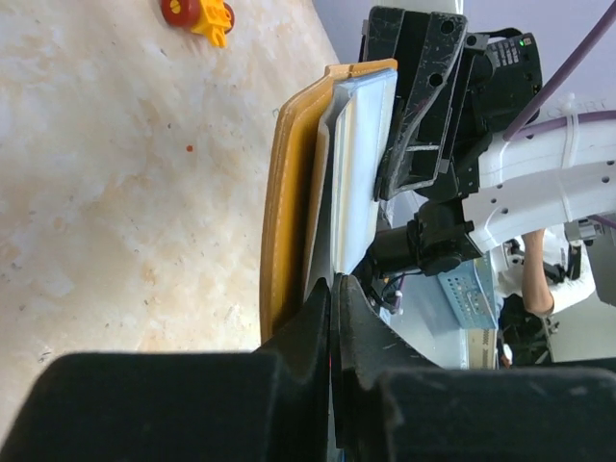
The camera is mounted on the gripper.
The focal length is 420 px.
Operator: If you measured from the camera, would the surface at (x=219, y=131) or the surface at (x=3, y=267) be closer? Tell me briefly.
Robot: Should be the surface at (x=3, y=267).
Operator: If you measured from the camera, would the surface at (x=123, y=166) or the surface at (x=441, y=301) be closer? Tell me briefly.
Robot: Should be the surface at (x=123, y=166).
Operator: If you measured from the camera, would the surface at (x=233, y=58) or the surface at (x=401, y=347) be closer? Tell me briefly.
Robot: Should be the surface at (x=401, y=347).
